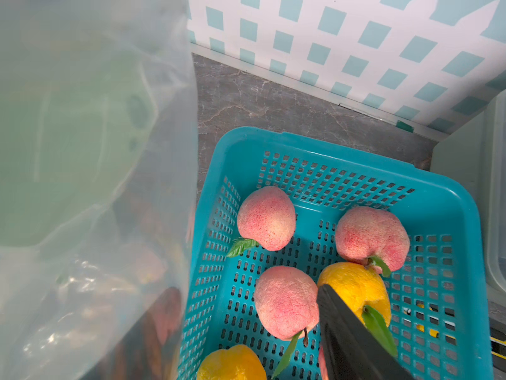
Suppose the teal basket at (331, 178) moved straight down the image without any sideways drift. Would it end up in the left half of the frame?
no
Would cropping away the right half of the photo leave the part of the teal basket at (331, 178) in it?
no
